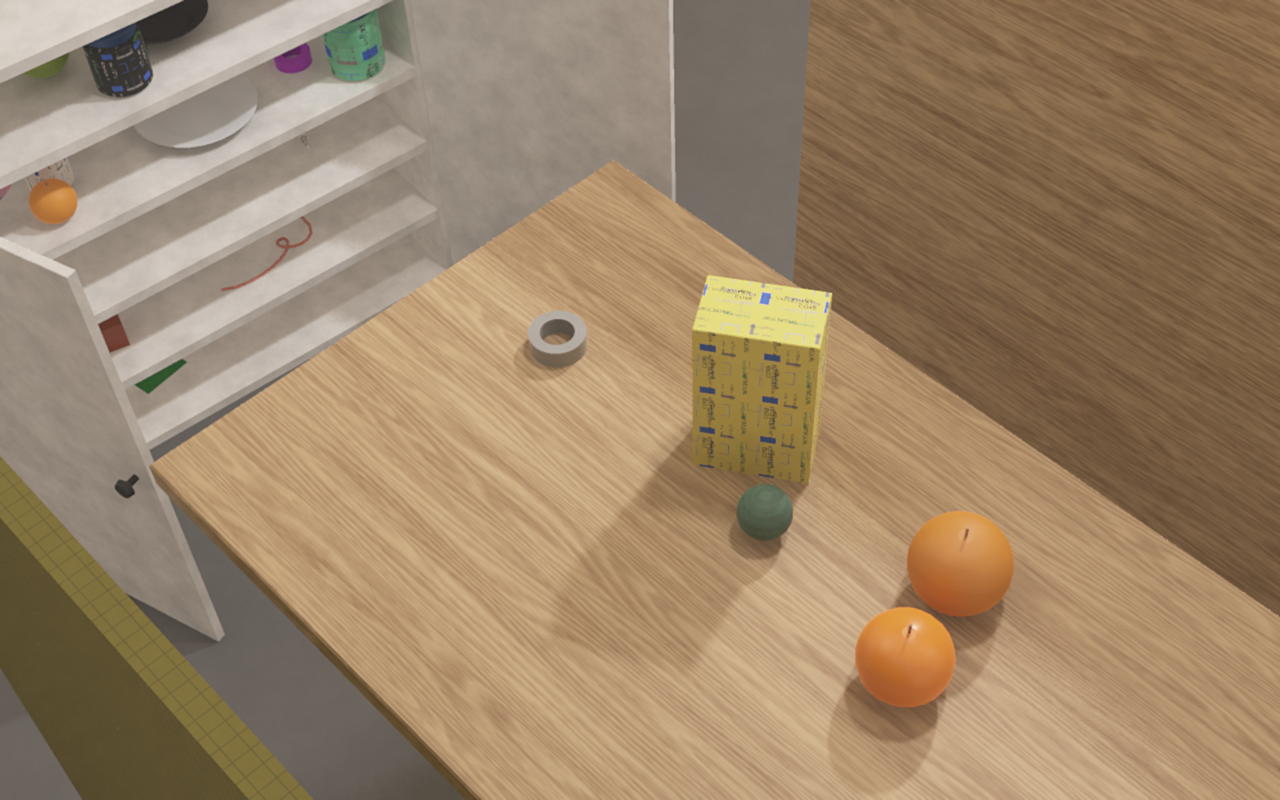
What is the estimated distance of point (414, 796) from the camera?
88.43 inches

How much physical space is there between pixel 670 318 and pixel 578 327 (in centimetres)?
8.9

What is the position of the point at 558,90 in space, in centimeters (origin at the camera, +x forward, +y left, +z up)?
(245.4, 12.1, 46.1)

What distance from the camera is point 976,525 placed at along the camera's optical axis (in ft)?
4.157

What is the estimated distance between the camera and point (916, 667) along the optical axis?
1.203 m

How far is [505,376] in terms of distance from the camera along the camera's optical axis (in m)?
1.477

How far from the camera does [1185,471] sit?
68.91 inches

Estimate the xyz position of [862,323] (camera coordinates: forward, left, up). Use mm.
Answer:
(2043, -276, 95)

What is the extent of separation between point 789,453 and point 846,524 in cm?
7.5

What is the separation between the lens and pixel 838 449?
141.3 centimetres

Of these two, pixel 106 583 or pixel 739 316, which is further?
pixel 739 316

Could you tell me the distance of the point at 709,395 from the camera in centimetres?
133.0

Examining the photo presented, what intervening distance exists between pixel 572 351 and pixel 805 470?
0.796 feet

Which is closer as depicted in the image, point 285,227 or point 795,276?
point 795,276

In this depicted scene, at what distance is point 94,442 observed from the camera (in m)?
2.122

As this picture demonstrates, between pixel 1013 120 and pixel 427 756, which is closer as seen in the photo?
pixel 427 756

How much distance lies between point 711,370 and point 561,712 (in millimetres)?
291

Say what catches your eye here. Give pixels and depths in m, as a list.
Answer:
- box (758, 377): 1.300 m
